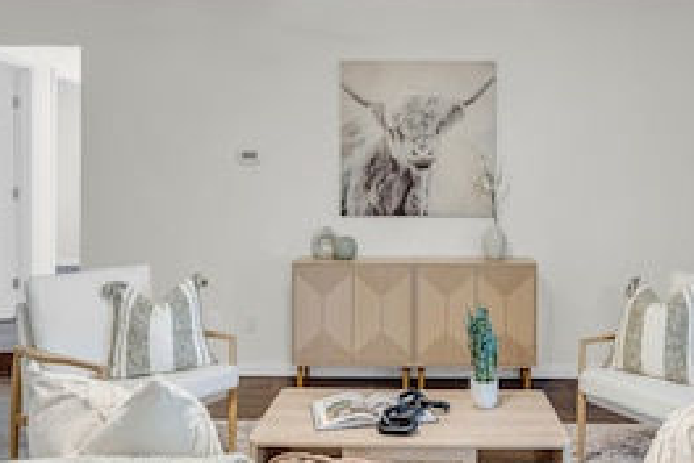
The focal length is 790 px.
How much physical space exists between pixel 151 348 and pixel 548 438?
1.88 metres

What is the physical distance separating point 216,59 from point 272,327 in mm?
1771

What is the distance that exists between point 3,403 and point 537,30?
3879 millimetres

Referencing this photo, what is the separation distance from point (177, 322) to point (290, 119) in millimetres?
1808

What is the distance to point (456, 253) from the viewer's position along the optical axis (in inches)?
200

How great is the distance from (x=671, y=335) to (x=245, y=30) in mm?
3239

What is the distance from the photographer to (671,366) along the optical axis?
3.41m

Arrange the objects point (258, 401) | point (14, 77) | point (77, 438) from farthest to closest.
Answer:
point (14, 77) > point (258, 401) > point (77, 438)

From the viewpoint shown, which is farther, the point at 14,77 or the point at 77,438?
the point at 14,77

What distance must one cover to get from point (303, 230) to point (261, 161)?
0.52m

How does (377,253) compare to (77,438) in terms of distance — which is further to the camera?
(377,253)

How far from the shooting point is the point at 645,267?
16.2 ft

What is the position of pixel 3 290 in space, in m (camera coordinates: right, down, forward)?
(-2.66, 0.45, 6.59)

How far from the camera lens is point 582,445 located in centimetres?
352

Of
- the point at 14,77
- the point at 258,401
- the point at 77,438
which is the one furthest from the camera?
the point at 14,77

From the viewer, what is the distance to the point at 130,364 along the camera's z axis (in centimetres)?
377

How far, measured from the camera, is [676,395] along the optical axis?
3.24 meters

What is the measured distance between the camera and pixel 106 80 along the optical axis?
5.26m

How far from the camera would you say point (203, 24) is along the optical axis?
17.0ft

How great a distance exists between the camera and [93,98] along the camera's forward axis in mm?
5260

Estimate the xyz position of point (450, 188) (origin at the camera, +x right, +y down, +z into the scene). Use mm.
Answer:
(687, -286, 5057)

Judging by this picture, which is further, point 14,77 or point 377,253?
point 14,77

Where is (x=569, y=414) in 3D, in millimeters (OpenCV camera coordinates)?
(1228, 994, 4276)
